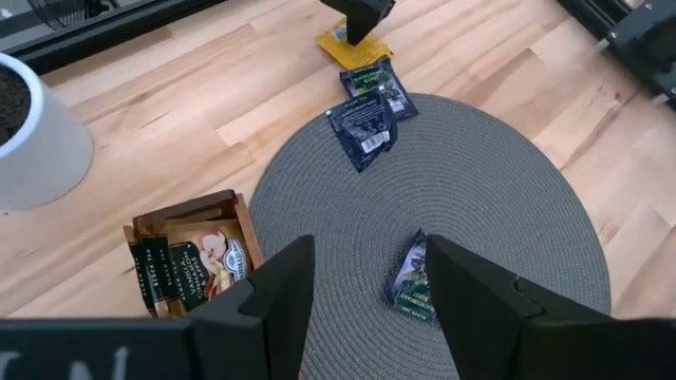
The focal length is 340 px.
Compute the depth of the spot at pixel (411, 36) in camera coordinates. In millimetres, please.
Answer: ~424 millimetres.
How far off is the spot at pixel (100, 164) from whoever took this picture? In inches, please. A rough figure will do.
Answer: ~12 inches.
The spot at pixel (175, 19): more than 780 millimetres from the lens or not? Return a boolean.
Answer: False
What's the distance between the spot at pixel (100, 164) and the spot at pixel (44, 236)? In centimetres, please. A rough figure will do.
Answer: ~7 centimetres.
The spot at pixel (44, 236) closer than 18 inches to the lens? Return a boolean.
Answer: True
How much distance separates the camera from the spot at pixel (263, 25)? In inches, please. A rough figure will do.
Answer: ~15 inches.
